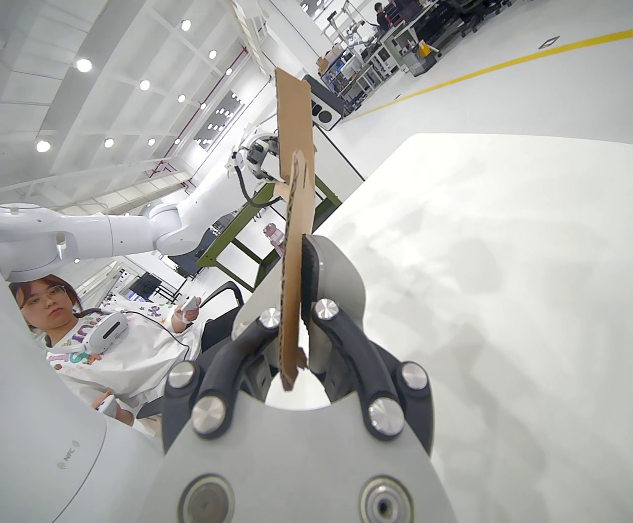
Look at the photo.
Estimate the camera's range to pixel (475,426).
Answer: 0.5 ft
For this image, is pixel (541,71) less than 2 ft away from the camera?
Answer: nope
As seen in the photo, which lies farther from the camera: pixel (185,320) or pixel (186,135)?
Answer: pixel (186,135)
distance camera pixel (413,379)
Answer: 0.2 ft
